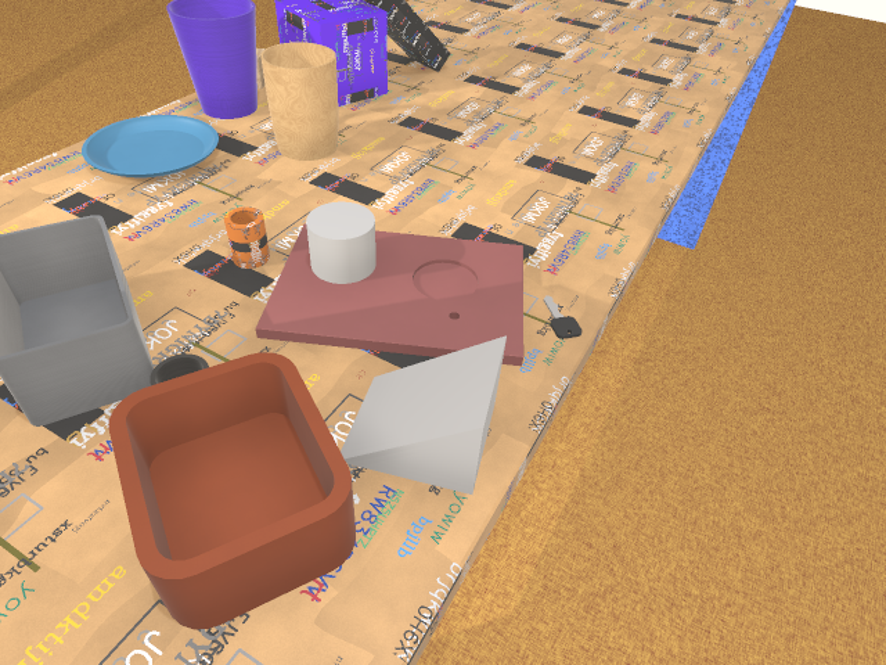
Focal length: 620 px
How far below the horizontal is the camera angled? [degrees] ~43 degrees
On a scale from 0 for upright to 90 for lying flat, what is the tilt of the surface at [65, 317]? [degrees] ~90 degrees
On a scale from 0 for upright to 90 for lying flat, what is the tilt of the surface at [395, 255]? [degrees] ~90 degrees
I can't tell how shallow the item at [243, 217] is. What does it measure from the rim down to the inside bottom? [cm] ~3.7 centimetres
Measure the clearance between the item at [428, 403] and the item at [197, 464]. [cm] ~0.7 centimetres
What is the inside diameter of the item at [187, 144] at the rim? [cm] ~12.3 centimetres
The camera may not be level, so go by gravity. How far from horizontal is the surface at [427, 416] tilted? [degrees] ~37 degrees
